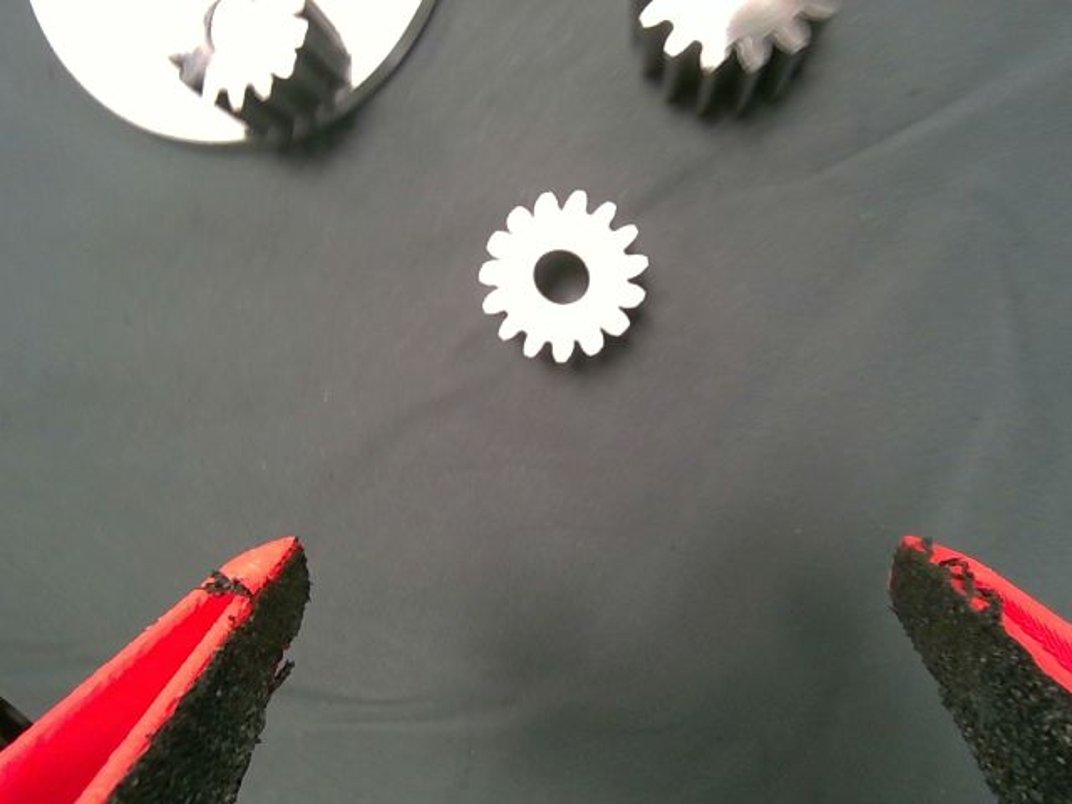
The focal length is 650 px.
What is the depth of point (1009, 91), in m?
0.170
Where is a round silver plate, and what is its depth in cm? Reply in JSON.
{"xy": [118, 46], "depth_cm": 20.4}
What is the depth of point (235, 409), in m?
0.201
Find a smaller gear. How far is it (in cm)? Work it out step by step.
Pixel: (553, 243)
Endpoints: (519, 332), (615, 212)
Size in the image = √((615 − 519)² + (332 − 212)²) = 154 px
Physical size ≈ 3.9 cm
Depth = focal length × physical size / size in the image = 650 × 3.9 / 154 = 16.5 cm
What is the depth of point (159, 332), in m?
0.203
